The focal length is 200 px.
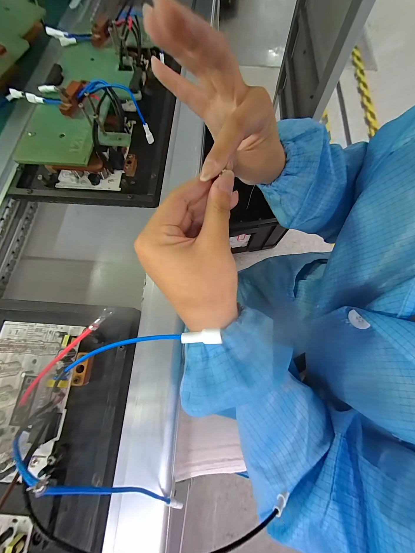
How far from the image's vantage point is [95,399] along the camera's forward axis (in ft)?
0.67

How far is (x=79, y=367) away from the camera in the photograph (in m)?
0.20

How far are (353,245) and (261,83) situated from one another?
7.470 feet

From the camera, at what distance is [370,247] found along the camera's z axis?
7.92 inches

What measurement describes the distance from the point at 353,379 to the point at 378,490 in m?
0.08

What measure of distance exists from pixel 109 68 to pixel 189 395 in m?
0.44

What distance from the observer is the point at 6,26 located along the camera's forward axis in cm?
31.4

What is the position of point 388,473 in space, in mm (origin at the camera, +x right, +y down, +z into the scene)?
(145, 157, 162)

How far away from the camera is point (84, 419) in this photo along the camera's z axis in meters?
0.20

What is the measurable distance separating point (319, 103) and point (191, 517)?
1.52 m

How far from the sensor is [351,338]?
0.20m

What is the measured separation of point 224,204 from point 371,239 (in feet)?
0.52

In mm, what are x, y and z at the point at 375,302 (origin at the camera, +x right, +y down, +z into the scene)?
(154, 24, 187)

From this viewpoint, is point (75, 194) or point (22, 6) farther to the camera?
point (22, 6)

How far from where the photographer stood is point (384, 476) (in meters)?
0.16

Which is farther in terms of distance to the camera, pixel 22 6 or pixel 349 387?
pixel 22 6

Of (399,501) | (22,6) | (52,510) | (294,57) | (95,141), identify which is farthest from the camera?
(294,57)

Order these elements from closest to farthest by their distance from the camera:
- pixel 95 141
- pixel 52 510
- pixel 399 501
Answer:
pixel 399 501 < pixel 52 510 < pixel 95 141

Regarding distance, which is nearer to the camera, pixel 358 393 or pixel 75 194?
pixel 358 393

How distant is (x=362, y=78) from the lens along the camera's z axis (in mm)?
1642

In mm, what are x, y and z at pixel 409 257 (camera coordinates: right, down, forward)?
(180, -17, 181)

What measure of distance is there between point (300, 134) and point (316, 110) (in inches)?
28.12

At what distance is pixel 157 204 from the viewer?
27.6 cm
